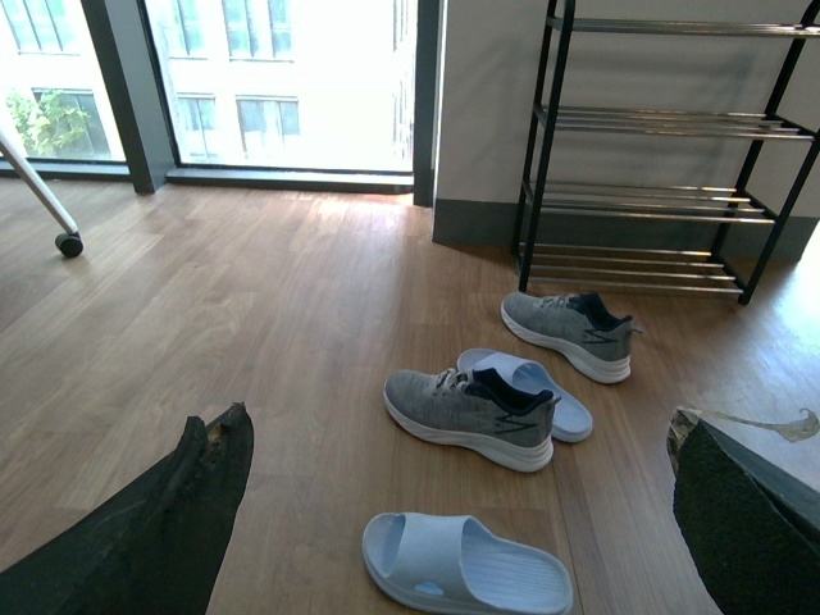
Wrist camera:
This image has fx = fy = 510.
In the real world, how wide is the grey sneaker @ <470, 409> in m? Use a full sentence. To fit around the grey sneaker @ <470, 409>, the fingers should spread 0.108 m.
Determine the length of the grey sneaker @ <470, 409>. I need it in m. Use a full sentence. The true length of the grey sneaker @ <470, 409>, not its pixel size, is 0.244 m.
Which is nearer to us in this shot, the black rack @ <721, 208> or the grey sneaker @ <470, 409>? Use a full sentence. Weighing the black rack @ <721, 208> against the grey sneaker @ <470, 409> for camera distance, the nearer is the grey sneaker.
